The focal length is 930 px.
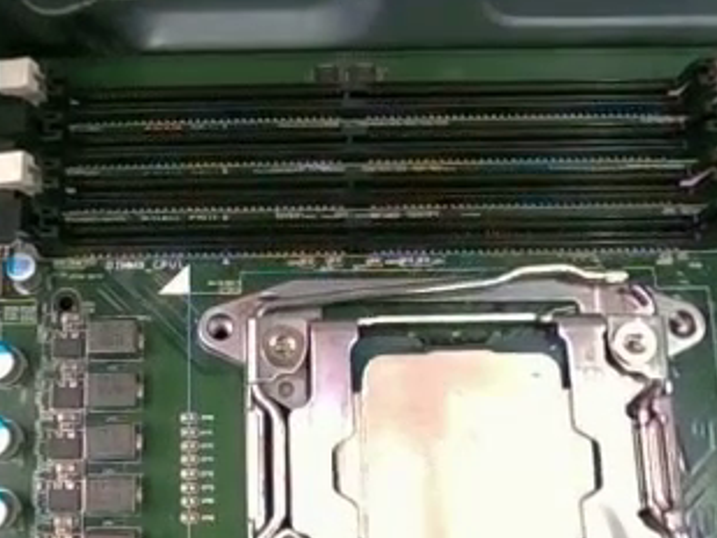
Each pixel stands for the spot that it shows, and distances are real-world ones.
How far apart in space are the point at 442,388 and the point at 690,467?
5.3 centimetres

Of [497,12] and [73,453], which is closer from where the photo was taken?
[73,453]

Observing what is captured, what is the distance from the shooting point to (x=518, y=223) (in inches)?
7.79

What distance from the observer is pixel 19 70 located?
177mm

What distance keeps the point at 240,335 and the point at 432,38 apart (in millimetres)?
78

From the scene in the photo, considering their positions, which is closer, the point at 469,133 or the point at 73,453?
the point at 73,453

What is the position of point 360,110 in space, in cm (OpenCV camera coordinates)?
(0.0, -3.4, 20.1)

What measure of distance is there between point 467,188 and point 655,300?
0.043 metres

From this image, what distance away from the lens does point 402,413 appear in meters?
0.180

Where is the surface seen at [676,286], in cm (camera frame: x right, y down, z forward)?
(6.5, 0.4, 20.1)

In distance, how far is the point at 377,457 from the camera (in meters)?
0.177

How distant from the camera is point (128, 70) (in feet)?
0.652

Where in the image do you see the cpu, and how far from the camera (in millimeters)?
[462, 457], 179 millimeters

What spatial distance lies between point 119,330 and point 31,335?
0.065ft

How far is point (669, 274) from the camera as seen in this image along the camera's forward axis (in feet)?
0.662

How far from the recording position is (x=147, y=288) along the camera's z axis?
0.615 ft

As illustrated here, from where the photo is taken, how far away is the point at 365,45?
208 millimetres
